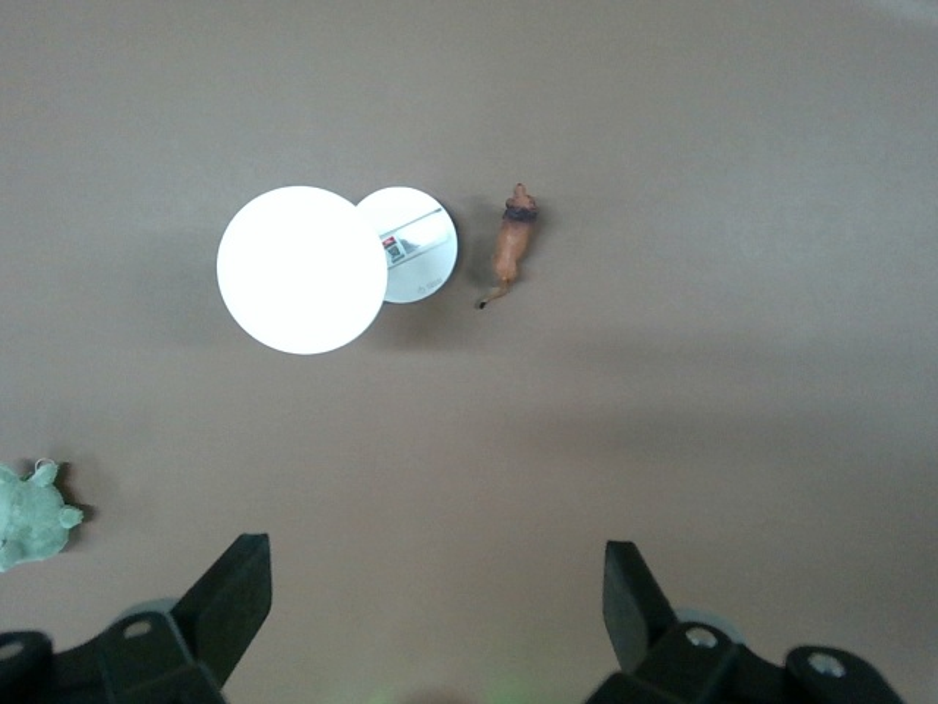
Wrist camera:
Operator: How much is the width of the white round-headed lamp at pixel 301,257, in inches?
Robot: approx. 4.6 in
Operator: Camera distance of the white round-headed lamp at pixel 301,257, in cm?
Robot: approx. 39.9 cm
